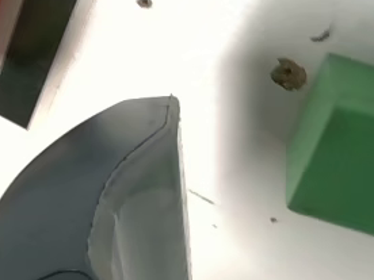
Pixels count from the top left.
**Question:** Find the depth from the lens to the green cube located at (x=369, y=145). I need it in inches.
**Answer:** It's 6 in away.

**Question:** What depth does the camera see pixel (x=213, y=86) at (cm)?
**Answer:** Looks like 19 cm.

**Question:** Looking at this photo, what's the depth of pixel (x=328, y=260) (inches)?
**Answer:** Its depth is about 9 in.

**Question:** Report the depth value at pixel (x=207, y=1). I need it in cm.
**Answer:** It's 18 cm away.

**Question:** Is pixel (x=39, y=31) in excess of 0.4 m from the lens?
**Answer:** no

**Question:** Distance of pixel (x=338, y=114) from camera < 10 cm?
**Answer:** no

